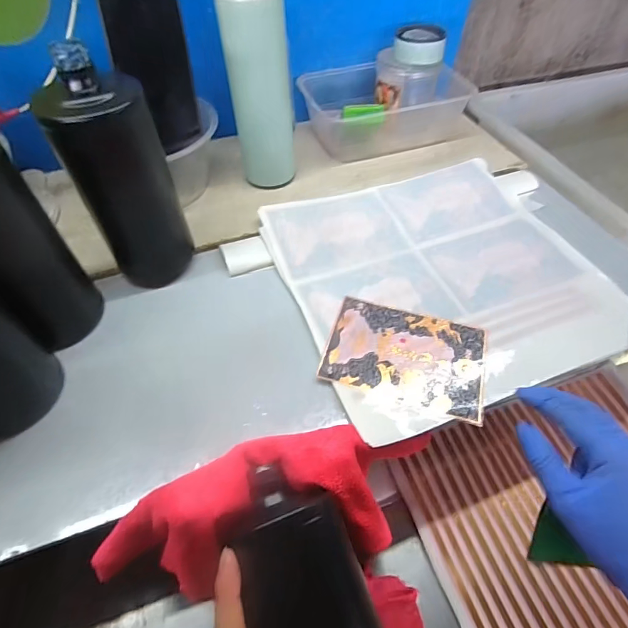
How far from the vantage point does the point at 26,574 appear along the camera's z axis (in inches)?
15.12

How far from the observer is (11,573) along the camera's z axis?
379 mm

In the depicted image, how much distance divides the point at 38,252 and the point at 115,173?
8.8 cm

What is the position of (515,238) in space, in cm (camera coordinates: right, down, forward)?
(22.5, -8.5, 45.0)

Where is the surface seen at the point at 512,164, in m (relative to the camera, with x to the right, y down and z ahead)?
(0.260, -0.196, 0.525)

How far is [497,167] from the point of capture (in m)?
0.523

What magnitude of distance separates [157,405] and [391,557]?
281 mm

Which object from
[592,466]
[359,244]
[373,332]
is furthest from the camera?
[359,244]

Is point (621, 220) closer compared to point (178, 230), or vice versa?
point (178, 230)

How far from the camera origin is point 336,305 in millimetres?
391

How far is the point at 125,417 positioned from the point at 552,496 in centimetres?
38.4

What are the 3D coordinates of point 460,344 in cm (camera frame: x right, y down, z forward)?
(13.2, 2.7, 36.3)

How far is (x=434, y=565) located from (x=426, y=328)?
0.684 feet

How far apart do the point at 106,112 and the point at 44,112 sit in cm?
4.2

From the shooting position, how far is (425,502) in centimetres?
38.9

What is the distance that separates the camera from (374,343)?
14.35 inches

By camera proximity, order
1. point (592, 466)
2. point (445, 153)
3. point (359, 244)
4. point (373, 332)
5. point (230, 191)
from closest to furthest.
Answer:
point (592, 466) → point (373, 332) → point (359, 244) → point (230, 191) → point (445, 153)

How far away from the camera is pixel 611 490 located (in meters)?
0.248

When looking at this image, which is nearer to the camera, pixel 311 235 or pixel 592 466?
pixel 592 466

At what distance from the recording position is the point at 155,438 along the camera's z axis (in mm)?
443

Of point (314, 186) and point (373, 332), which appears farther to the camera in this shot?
point (314, 186)

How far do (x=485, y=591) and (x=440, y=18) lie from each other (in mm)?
686

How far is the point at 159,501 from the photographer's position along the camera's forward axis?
271 mm
